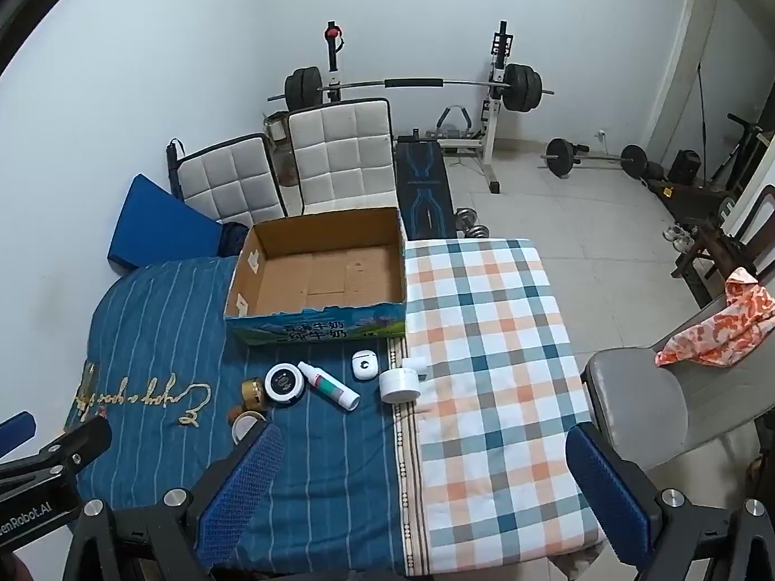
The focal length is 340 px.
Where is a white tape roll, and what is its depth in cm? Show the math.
Pixel: (400, 383)
Opposite edges: (379, 387), (420, 384)
Size in the image = √((420 - 379)² + (387 - 384)²) = 41 px
Physical size ≈ 6.7 cm
Distance = focal length · physical size / size in the image = 340 · 6.7 / 41 = 55.6 cm
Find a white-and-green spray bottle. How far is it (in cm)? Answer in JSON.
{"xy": [329, 385], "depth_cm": 56.6}
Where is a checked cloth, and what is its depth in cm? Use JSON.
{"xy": [481, 371], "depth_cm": 61.1}
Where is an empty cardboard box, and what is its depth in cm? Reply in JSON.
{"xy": [321, 274], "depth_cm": 71.7}
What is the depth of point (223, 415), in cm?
54.7
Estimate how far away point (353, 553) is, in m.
0.430
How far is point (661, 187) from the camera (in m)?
2.161
